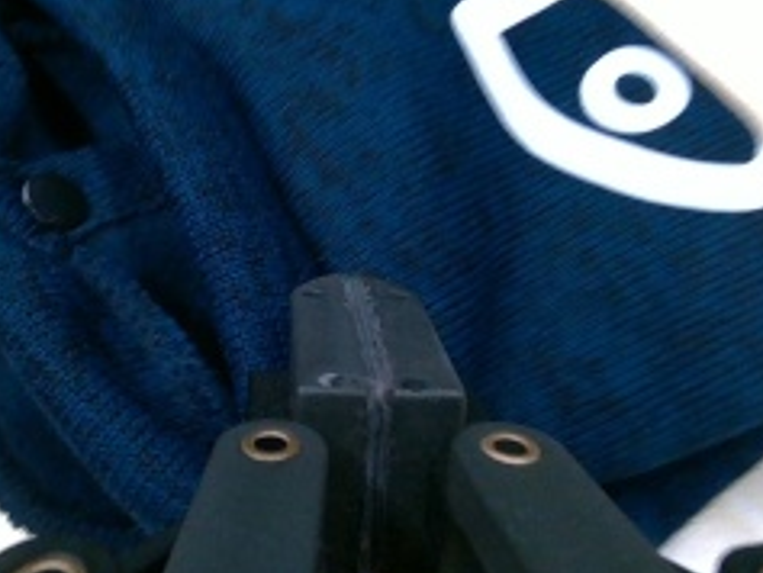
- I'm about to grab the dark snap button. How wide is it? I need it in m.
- 0.011 m
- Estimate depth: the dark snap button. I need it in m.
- 0.115 m
